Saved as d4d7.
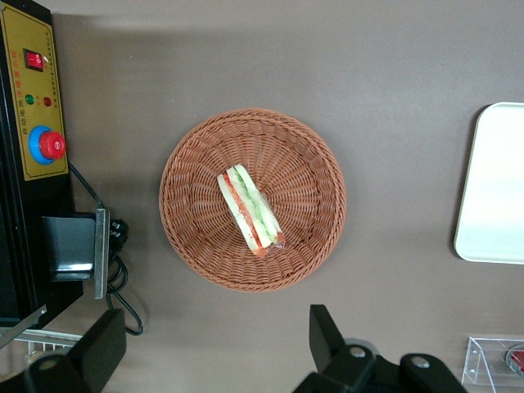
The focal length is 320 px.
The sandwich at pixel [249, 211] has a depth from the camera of 45.6 cm.
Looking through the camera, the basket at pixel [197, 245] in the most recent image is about 53.8 cm away.
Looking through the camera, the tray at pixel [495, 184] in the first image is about 52.5 cm away.
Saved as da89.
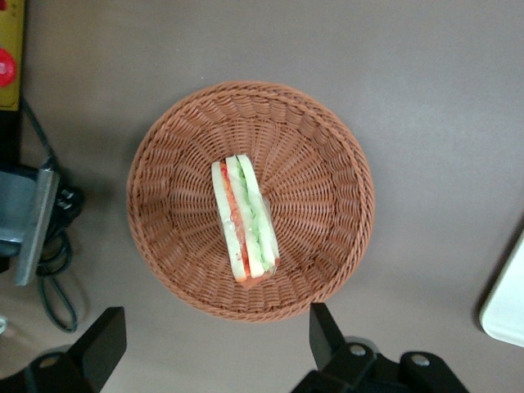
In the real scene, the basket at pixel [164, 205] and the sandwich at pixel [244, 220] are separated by 13.8 cm, point to point.
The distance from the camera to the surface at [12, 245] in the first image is 43.3 cm.
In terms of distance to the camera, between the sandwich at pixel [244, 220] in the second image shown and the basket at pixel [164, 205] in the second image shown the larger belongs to the basket.
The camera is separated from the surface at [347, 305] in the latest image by 45.6 cm.
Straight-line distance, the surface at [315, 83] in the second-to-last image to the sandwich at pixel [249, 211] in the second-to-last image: 23.5 cm.
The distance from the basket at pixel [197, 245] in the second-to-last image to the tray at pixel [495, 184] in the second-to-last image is 50.9 cm.
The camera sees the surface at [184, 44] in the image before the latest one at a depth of 50.5 cm.
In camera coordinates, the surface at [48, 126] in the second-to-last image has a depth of 48.6 cm.
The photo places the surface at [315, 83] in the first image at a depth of 50.7 cm.
